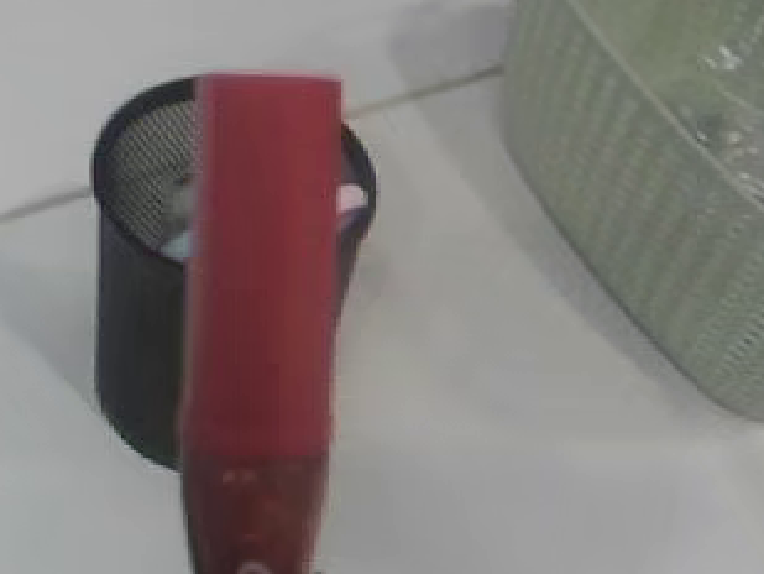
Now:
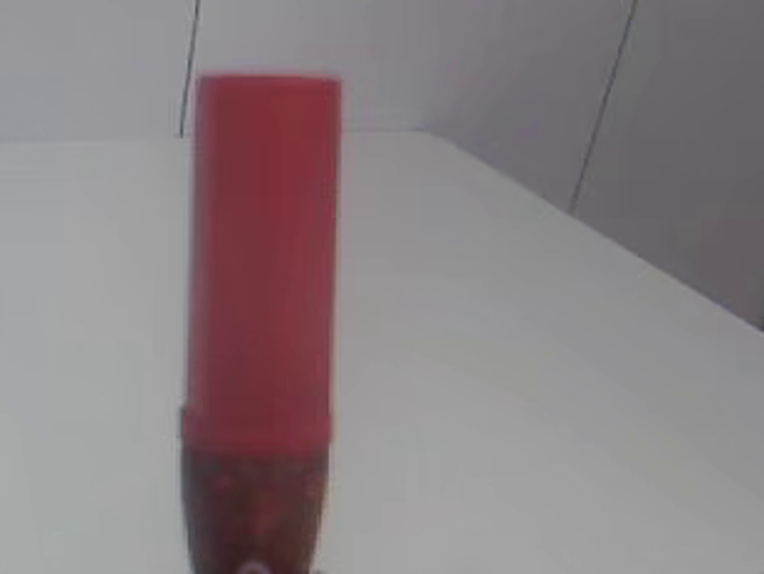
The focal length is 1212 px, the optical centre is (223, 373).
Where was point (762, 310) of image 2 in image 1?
out of view
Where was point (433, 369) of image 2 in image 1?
out of view
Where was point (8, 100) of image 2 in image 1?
out of view
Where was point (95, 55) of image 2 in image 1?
out of view
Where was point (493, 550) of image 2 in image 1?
out of view
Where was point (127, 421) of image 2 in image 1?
out of view
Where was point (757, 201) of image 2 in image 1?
out of view
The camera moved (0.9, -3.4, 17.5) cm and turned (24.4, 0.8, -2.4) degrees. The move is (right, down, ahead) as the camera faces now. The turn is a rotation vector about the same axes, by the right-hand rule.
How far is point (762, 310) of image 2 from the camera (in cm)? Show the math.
In image 1: out of view, so can't triangulate
Depth by eye ≈ 124.6 cm
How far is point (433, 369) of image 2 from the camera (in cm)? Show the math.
In image 1: out of view, so can't triangulate
Depth by eye ≈ 62.2 cm
